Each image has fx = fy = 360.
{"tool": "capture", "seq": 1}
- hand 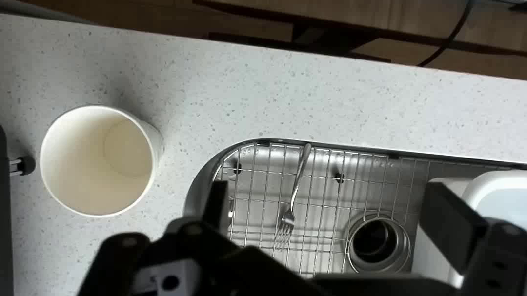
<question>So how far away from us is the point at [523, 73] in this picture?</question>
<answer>1344 mm</answer>
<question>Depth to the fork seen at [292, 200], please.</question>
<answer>640 mm</answer>
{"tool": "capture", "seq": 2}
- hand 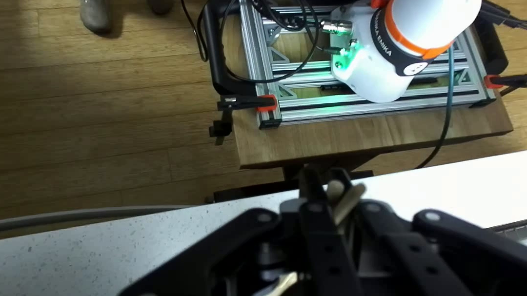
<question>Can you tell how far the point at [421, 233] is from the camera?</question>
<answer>116 mm</answer>
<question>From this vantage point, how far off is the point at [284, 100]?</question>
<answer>666 mm</answer>
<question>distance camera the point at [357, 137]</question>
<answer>706 mm</answer>
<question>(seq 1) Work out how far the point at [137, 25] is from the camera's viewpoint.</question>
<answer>1238 mm</answer>
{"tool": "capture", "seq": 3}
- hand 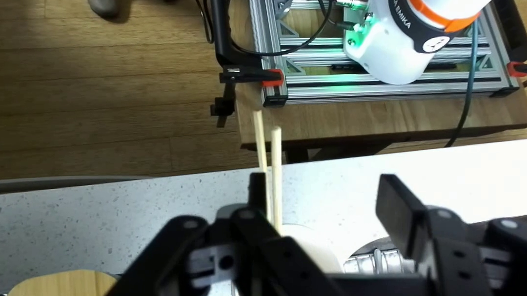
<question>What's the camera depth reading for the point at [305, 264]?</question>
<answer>90 mm</answer>
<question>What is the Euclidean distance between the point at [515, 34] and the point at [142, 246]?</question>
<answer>818 mm</answer>
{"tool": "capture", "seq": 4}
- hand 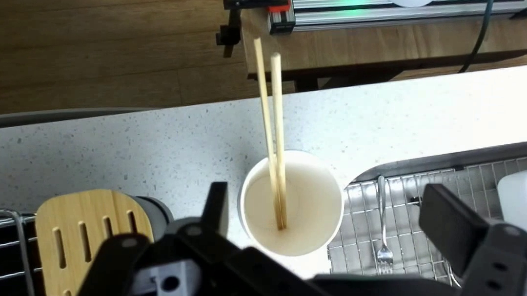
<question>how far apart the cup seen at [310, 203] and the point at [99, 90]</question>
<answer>1154 mm</answer>
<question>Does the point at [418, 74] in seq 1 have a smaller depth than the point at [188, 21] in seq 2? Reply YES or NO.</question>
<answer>YES</answer>
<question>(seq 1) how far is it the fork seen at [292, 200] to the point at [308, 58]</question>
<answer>305 mm</answer>
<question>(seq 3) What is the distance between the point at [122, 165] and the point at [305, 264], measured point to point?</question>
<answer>1308 mm</answer>
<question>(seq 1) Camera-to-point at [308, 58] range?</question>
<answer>405 mm</answer>
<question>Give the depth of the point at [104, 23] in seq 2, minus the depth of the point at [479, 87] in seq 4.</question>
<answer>1001 mm</answer>
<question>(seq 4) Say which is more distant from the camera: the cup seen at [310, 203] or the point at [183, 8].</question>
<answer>the point at [183, 8]</answer>
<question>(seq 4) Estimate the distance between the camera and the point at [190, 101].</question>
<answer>1333 mm</answer>
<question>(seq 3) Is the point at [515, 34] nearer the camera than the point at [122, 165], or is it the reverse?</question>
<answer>the point at [515, 34]</answer>
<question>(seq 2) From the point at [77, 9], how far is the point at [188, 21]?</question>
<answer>466 mm</answer>
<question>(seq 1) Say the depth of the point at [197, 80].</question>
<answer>396 mm</answer>
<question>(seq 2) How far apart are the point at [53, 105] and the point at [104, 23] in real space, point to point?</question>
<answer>396 mm</answer>
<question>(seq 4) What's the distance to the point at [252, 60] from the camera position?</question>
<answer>607 mm</answer>
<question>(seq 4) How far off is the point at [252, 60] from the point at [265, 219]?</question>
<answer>312 mm</answer>
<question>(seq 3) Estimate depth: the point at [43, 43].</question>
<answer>1394 mm</answer>
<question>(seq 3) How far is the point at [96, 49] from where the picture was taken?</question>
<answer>1424 mm</answer>
